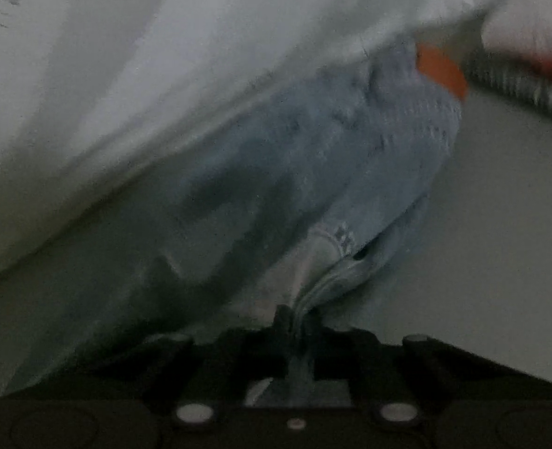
camera to the white sheet at pixel (199, 20) distance pls
No need to be exact.

308mm.

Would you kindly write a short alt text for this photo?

A dim, blurry view of crumpled blue denim beside white fabric, with a dark gripper at the bottom edge.

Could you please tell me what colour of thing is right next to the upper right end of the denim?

Something orange

What's the z-distance of the spot at pixel (68, 119) from the camera? No need to be exact.

314mm.

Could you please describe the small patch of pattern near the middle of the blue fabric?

It looks like a small dark and light checked pattern.

